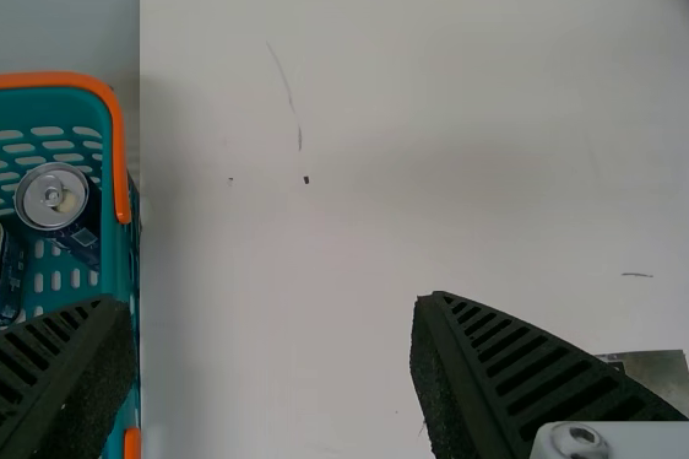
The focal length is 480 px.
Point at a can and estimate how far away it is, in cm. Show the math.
Pixel: (55, 198)
Edges: (49, 241), (89, 179)
Span in the image = √((89 − 49)² + (241 − 179)²) = 74 px
Physical span ≈ 5.5 cm
Depth = focal length × physical span / span in the image = 480 × 5.5 / 74 = 35.7 cm
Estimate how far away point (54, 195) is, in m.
0.350
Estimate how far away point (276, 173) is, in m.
0.370
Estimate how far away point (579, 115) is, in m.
0.387
